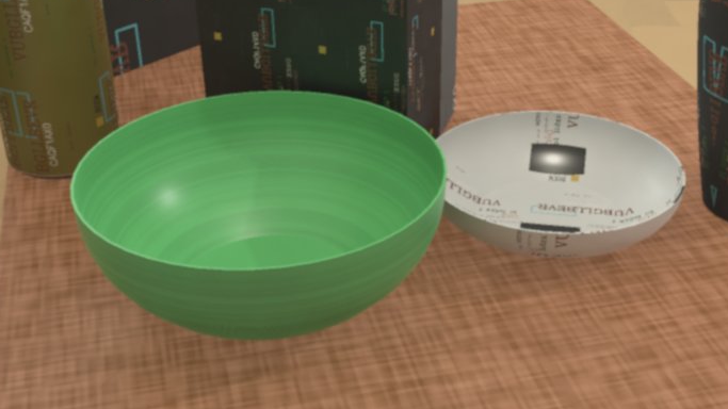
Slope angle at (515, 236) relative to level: 80 deg
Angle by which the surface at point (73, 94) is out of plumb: 0 deg
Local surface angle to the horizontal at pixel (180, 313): 67 deg
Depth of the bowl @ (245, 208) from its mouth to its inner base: 2.4 inches
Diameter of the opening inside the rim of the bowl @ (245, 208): 6.3 inches
